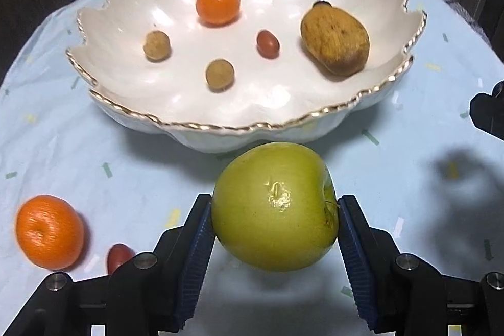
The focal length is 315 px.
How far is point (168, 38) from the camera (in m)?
0.29
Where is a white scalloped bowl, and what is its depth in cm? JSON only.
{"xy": [259, 128], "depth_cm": 15.3}
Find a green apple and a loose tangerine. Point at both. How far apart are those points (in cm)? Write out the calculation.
Green apple: at (275, 207), depth: about 9.0 cm
Loose tangerine: at (50, 239), depth: about 13.6 cm
Gap across the image: about 13.4 cm
Depth gap = 13.6 - 9.0 = 4.6 cm
Distance = sqrt(gap across the image^2 + depth gap^2) = sqrt(13.4^2 + 4.6^2) = 14.2 cm
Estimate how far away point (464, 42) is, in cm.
28.4
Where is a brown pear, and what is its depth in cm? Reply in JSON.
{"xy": [335, 40], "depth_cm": 23.3}
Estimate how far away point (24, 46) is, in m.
0.30
